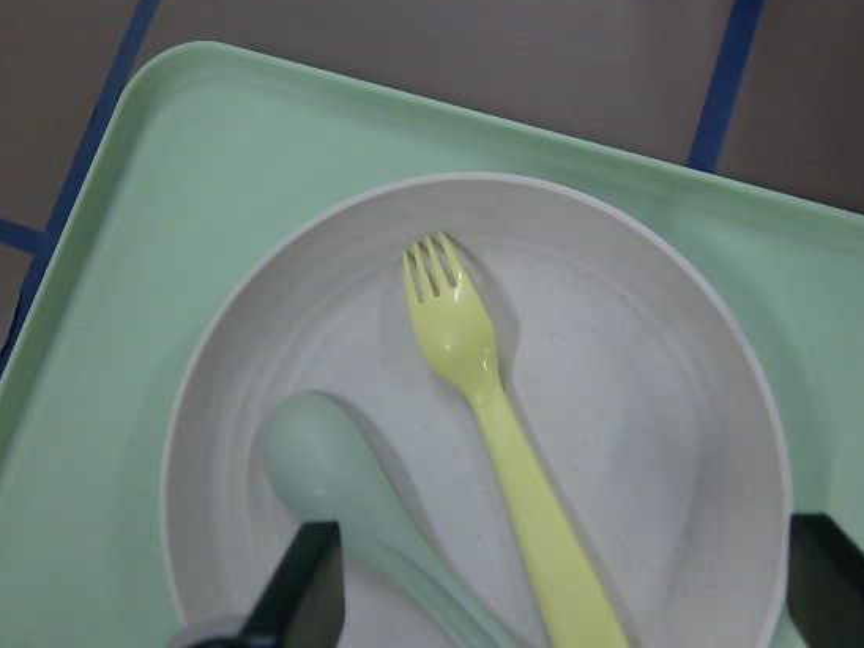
The yellow fork located at column 451, row 324 left or right of gripper?
(A) right
(B) left
=> (B) left
Relative to the photo, should the grey-green spoon located at column 325, row 473 be pushed down or up so it arrives at the yellow fork located at column 451, row 324?
(A) up
(B) down
=> (A) up
In this photo, with respect to the grey-green spoon located at column 325, row 473, does the plate located at column 634, row 380 appear left or right?
(A) right
(B) left
=> (A) right
